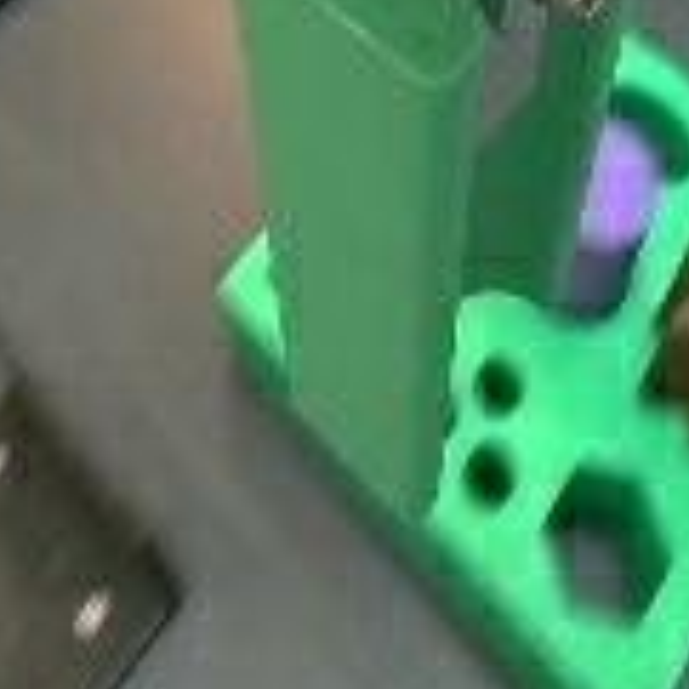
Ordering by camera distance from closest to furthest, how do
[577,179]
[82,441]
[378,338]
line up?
1. [378,338]
2. [577,179]
3. [82,441]

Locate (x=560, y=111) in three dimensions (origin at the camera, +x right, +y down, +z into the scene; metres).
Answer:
(0.042, -0.034, 0.167)

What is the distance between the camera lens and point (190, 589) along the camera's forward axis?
16.44 inches

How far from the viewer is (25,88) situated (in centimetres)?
51.5

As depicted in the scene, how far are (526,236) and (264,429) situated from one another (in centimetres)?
26.5

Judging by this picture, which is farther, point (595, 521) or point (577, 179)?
point (595, 521)

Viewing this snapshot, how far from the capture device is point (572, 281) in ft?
1.255

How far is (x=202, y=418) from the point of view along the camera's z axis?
445 millimetres

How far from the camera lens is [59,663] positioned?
1.315 feet

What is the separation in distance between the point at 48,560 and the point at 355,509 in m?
0.140

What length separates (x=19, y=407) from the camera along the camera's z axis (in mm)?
440

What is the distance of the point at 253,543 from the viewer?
1.391ft

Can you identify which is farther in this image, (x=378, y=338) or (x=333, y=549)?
(x=333, y=549)

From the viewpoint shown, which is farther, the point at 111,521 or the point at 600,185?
the point at 111,521

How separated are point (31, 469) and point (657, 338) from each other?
0.293 meters

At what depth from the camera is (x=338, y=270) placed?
14.4cm

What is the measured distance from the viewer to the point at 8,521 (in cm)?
42.1

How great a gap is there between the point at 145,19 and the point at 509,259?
1.284ft

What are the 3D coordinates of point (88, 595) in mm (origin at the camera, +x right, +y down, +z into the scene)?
(-113, 82, 410)

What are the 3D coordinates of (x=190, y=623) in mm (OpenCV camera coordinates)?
(-68, 92, 412)

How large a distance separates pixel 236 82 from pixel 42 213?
12.1 cm

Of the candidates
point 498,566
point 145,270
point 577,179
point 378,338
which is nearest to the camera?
point 378,338

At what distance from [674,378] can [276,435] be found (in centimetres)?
18.7
